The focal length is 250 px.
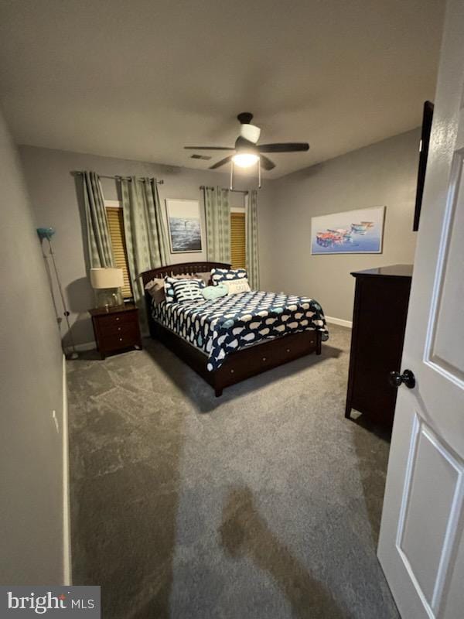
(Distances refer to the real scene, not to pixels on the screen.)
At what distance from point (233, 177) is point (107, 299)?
307 cm

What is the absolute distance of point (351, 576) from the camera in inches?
43.6

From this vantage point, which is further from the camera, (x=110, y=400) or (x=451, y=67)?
(x=110, y=400)

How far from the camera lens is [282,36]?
5.29 feet

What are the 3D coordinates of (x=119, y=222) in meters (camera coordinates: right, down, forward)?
(-1.70, -1.31, 3.78)

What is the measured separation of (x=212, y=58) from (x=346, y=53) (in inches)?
37.5

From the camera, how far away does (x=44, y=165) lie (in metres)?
3.19

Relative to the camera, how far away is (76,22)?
4.76ft

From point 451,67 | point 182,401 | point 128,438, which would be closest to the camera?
point 451,67

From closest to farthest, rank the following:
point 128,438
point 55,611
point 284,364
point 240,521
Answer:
point 55,611, point 240,521, point 128,438, point 284,364

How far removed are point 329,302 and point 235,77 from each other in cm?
349

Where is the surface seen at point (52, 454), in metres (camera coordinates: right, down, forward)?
(-0.99, 0.79, 1.37)

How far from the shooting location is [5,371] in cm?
89

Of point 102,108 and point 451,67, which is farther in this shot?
point 102,108

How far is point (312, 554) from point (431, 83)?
3.46m

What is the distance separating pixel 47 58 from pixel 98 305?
2.69 meters

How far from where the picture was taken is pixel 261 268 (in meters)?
5.40

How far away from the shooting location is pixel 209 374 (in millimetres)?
2551

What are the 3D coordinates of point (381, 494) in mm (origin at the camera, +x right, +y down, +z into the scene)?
(874, 1077, 1460)

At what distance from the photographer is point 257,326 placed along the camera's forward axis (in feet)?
8.64

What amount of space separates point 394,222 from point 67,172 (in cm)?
447

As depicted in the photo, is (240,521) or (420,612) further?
(240,521)

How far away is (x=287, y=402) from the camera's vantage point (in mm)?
2332
